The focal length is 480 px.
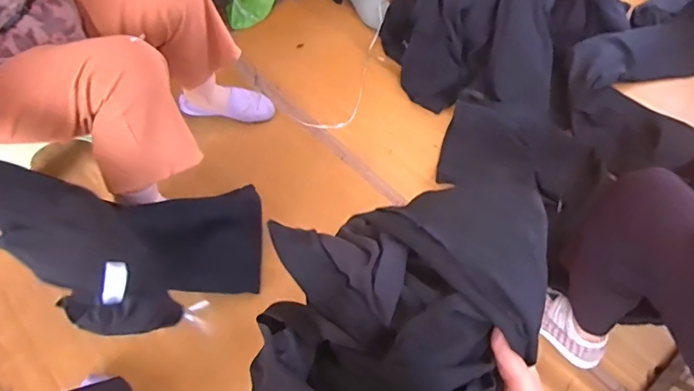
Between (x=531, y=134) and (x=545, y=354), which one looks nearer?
(x=545, y=354)

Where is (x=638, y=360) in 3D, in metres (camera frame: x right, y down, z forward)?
(0.553, 0.313, 0.947)

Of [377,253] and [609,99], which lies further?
[609,99]

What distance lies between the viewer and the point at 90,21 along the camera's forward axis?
87.9 cm

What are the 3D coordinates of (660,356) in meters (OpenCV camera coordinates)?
(0.588, 0.303, 0.939)

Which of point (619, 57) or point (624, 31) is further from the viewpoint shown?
point (624, 31)

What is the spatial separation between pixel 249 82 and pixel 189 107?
0.645 ft

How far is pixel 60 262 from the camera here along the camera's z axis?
0.708m

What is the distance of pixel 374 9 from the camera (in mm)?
1375

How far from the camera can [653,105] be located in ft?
4.116

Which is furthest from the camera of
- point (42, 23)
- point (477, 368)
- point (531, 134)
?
point (531, 134)

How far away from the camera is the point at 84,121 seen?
2.638 feet

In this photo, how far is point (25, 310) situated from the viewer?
92.7 cm

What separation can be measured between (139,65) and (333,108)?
22.94 inches

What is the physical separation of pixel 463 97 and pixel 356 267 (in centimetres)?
86.2

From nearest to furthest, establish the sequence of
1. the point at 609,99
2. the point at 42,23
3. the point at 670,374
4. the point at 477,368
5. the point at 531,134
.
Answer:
the point at 477,368 → the point at 42,23 → the point at 670,374 → the point at 531,134 → the point at 609,99

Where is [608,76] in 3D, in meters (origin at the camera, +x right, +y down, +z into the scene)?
(0.619, -0.283, 1.163)

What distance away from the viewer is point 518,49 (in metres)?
1.129

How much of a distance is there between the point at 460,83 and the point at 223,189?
634 mm

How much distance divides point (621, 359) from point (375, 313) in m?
0.766

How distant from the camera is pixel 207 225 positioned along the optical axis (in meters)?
0.940

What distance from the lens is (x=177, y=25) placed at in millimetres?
881

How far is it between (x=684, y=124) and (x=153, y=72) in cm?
123.8
